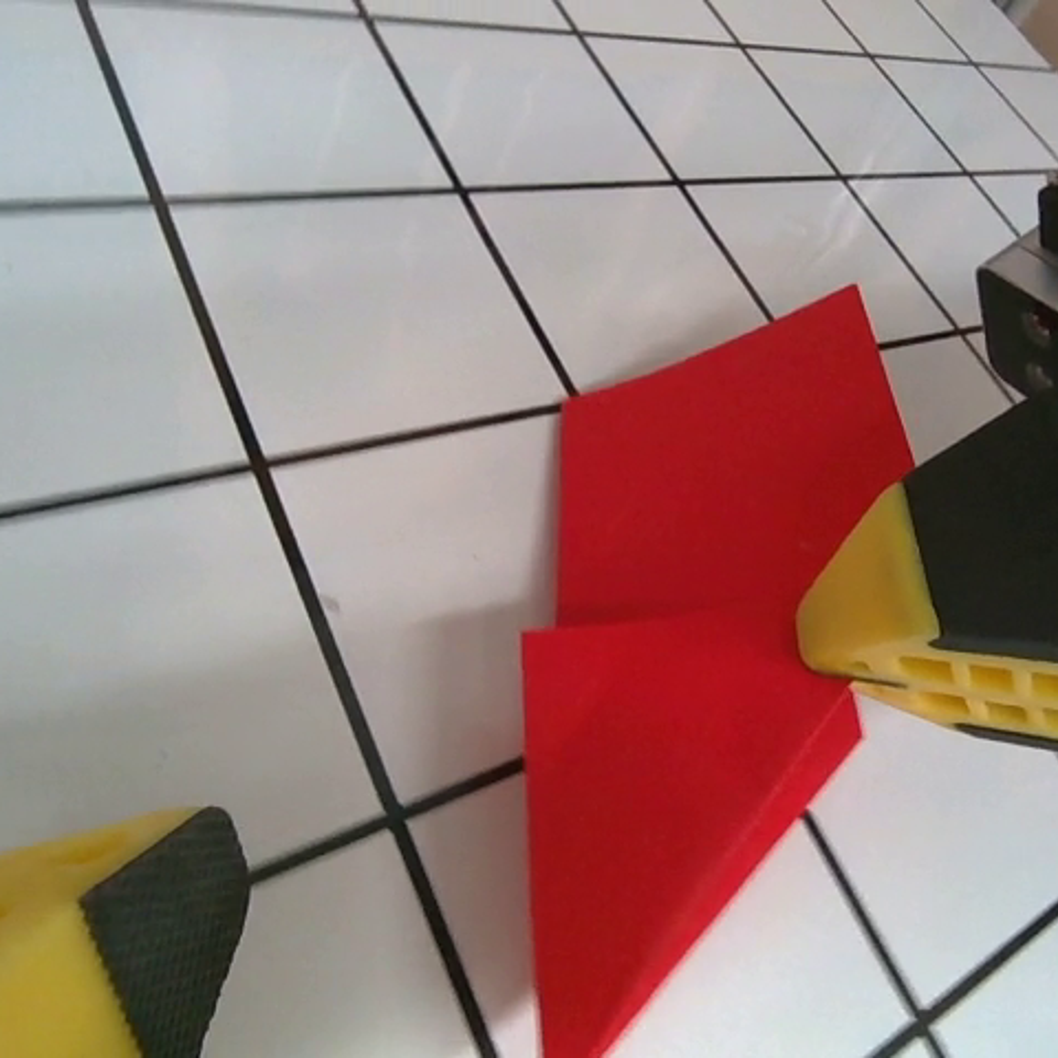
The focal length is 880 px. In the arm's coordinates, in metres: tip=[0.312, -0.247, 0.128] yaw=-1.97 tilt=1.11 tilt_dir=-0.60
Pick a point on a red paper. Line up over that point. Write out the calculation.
Red paper: pixel (721, 472)
Where the gripper would land: (441, 992)
Offset right in the picture ≈ 0.057 m
Offset up in the picture ≈ 0.133 m
Picture right, in the arm's axes = (cos(yaw), sin(yaw)) = (cos(-1.97), sin(-1.97)) = (-0.389, -0.921)
Picture up, in the arm's axes = (-sin(yaw), cos(yaw)) = (0.921, -0.389)
Move = offset right × picture right + offset up × picture up = 0.057 × (-0.389, -0.921) + 0.133 × (0.921, -0.389) = (0.100, -0.104) m
Target = tip + move = (0.312, -0.247) + (0.100, -0.104) = (0.412, -0.351) m
Length of the move = √(0.100² + (-0.104)²) = 0.144 m
Already lined up (within 0.02 m)? 0.144 ≥ 0.02, so no
